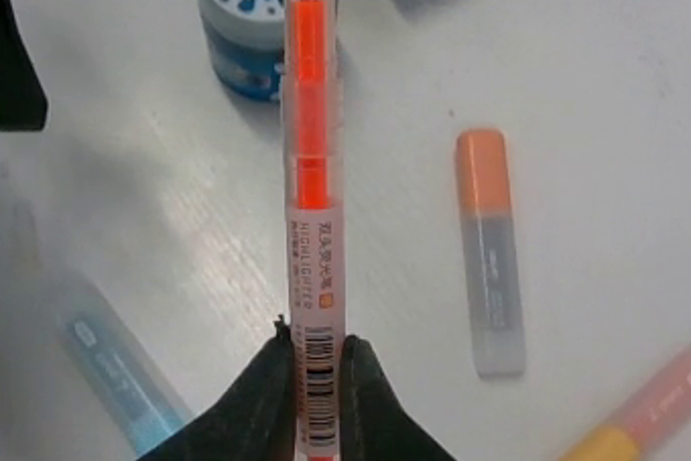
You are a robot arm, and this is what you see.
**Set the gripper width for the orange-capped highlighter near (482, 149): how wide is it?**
The real-world width of the orange-capped highlighter near (482, 149) is close to 0.023 m.

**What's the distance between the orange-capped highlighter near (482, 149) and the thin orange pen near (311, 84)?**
The thin orange pen near (311, 84) lies at a distance from the orange-capped highlighter near (482, 149) of about 0.268 m.

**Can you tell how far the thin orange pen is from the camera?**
The thin orange pen is at a depth of 0.129 m.

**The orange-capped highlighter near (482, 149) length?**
The span of the orange-capped highlighter near (482, 149) along its longest direction is 0.117 m.

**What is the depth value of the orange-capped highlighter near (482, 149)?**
The orange-capped highlighter near (482, 149) is at a depth of 0.387 m.

